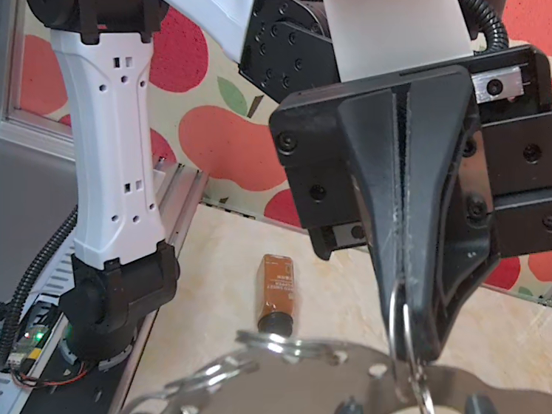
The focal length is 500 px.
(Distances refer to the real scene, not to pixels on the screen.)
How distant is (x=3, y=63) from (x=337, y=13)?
0.747 metres

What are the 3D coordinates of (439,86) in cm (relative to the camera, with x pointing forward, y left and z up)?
(14.8, -5.2, 3.6)

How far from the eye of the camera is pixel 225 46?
320 millimetres

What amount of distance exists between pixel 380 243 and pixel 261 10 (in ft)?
0.678

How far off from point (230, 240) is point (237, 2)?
0.521m

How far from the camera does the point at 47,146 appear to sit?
82.2 cm

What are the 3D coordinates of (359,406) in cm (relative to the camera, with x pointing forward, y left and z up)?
(10.0, -1.7, -3.6)

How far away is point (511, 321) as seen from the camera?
84.4 cm

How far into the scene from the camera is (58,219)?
0.740m

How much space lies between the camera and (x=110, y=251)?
0.511 meters

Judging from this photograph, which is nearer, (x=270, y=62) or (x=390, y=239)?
(x=390, y=239)

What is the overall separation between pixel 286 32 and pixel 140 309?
13.99 inches

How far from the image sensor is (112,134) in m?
0.475

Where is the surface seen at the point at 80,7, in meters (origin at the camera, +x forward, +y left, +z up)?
(0.415, 0.140, 0.143)

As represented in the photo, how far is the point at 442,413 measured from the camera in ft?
0.976

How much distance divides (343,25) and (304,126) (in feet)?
0.118

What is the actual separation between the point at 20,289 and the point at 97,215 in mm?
154

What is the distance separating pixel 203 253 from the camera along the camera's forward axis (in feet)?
2.513

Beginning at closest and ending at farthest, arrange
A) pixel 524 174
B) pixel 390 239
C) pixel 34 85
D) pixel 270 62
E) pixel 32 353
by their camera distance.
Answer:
pixel 390 239, pixel 524 174, pixel 270 62, pixel 32 353, pixel 34 85

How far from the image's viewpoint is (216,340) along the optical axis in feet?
2.210

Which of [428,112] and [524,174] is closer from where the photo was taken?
[428,112]

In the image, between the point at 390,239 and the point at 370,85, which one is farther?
the point at 370,85

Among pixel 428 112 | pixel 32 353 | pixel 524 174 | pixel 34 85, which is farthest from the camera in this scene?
pixel 34 85
